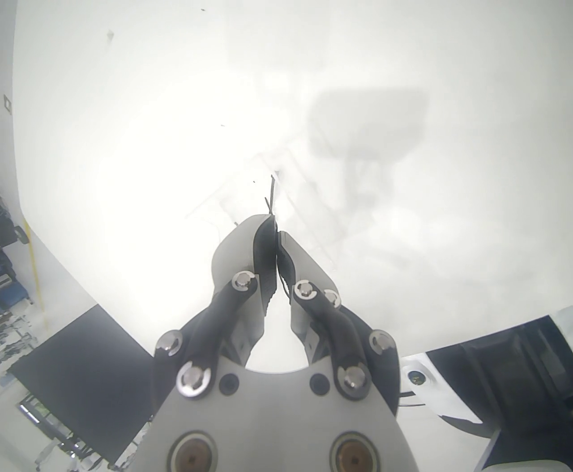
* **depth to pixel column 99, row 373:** 47 in
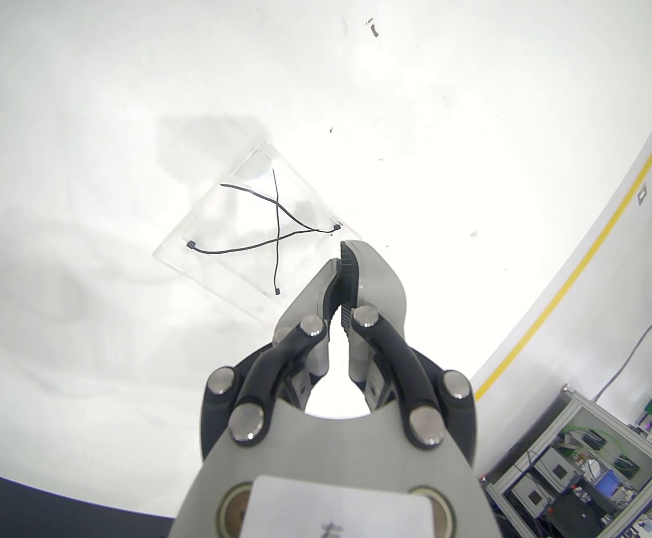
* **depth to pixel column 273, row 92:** 6 in
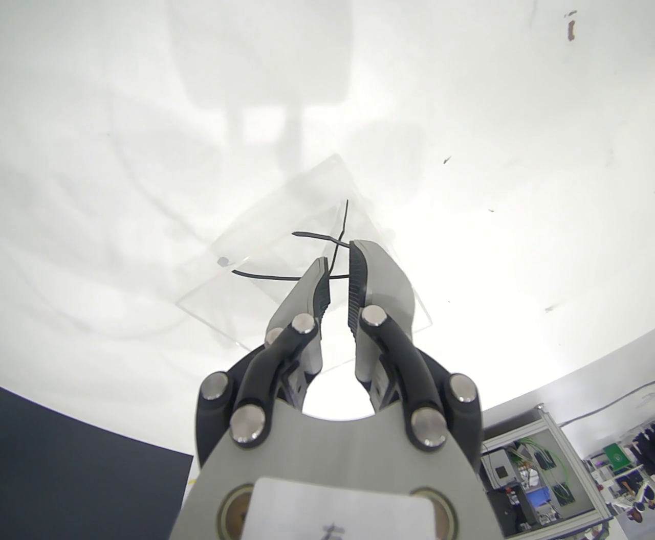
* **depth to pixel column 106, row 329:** 7 in
